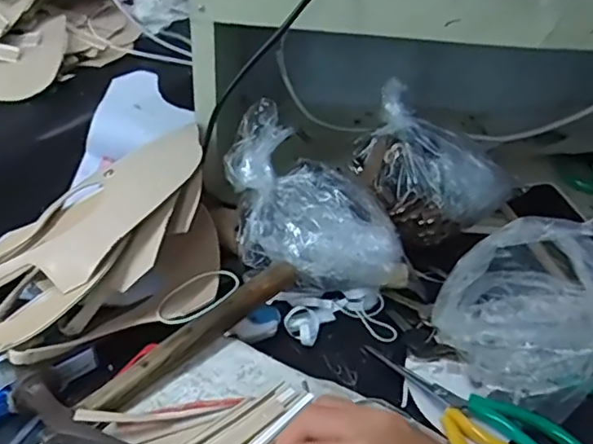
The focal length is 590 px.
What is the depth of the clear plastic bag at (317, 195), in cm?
53.5
